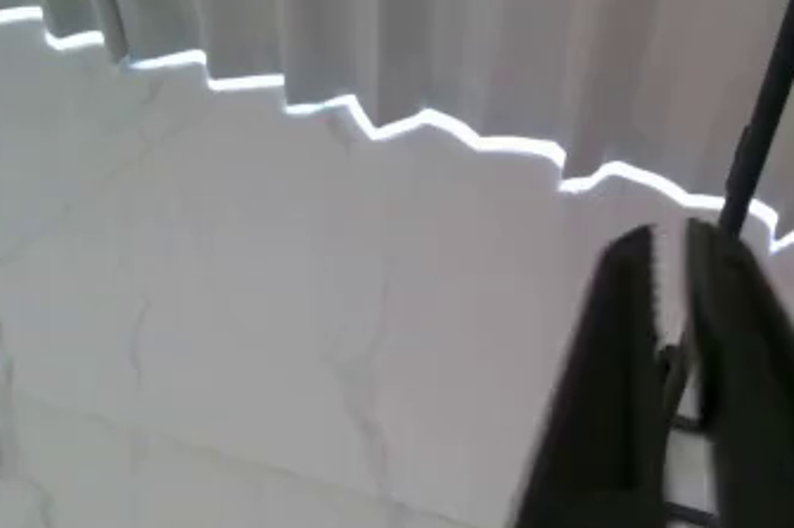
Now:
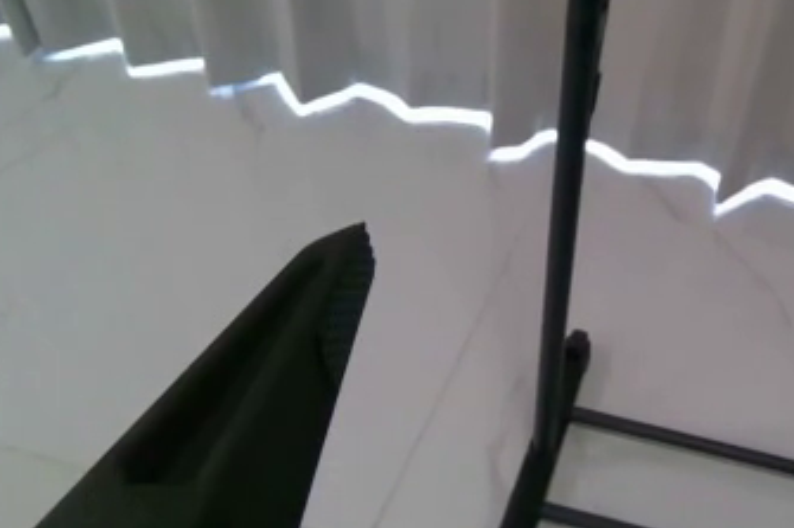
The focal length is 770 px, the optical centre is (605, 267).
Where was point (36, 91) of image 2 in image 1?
[133, 95]
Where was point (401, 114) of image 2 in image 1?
[470, 142]
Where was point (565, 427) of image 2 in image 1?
[668, 432]
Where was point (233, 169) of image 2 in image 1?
[326, 185]
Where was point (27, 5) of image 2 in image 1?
[121, 14]
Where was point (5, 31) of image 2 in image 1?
[97, 38]
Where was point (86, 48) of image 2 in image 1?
[169, 58]
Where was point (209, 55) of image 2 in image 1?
[289, 73]
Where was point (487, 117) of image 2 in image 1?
[556, 148]
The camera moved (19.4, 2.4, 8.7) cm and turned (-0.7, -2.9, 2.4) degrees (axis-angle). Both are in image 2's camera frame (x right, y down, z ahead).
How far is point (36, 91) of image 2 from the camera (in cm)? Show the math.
Same point in image 1: (133, 95)
Lens distortion: too large to triangulate
Estimated depth ~ 135.1 cm
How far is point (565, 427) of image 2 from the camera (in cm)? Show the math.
Same point in image 1: (668, 432)
Lens distortion: small
Without the rotation = (668, 432) rotated by (0.7, 2.9, -2.4) degrees = (714, 419)
Disparity in x = 714 - 565 = 149 px
Pixels from centre = 714 - 605 = 109 px
Depth = (focal length * move right - pixels from centre * move ahead) / disparity = (770 * 19.4 - 109 * 8.7) / 149 = (14938 - 948.3) / 149 = 13989.7 / 149 = 93.9 cm
